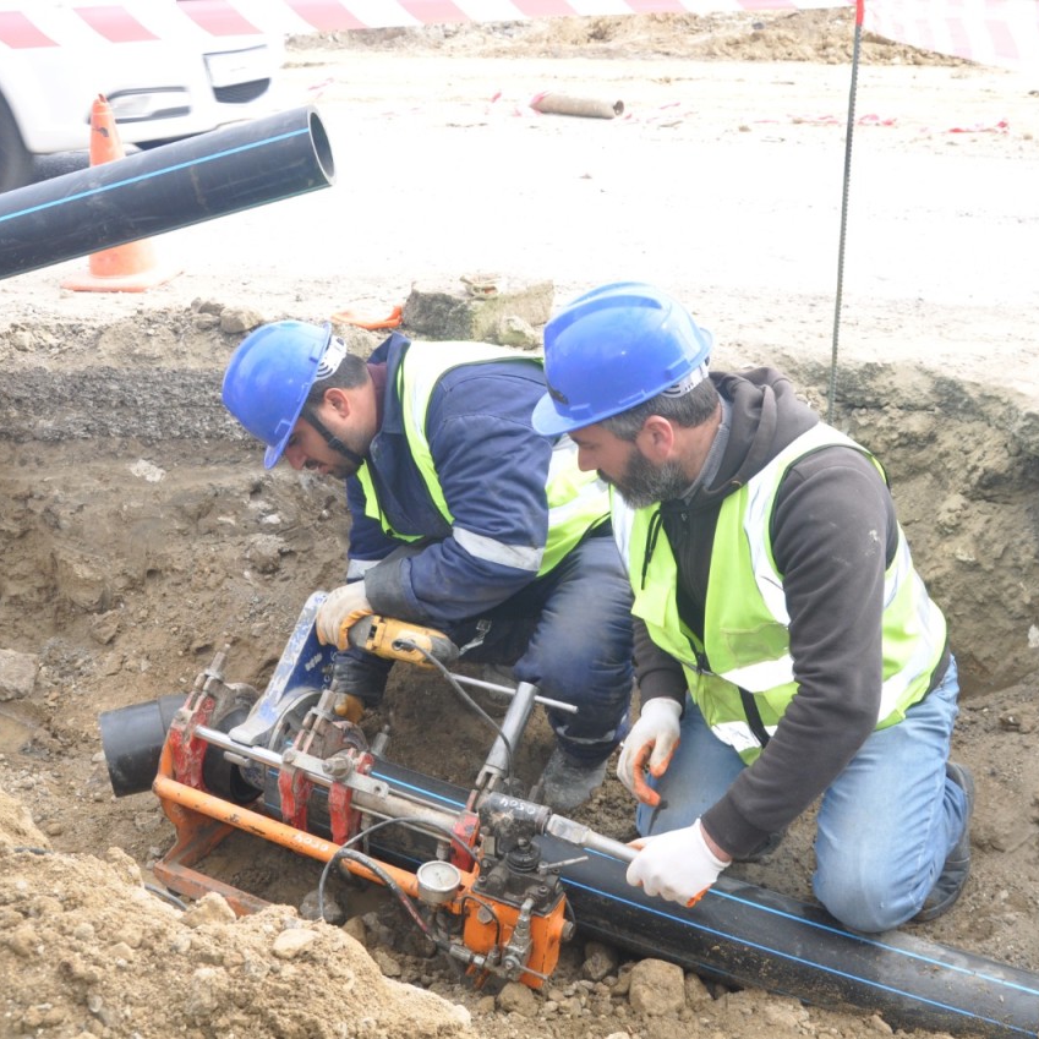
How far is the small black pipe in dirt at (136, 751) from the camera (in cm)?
358.4
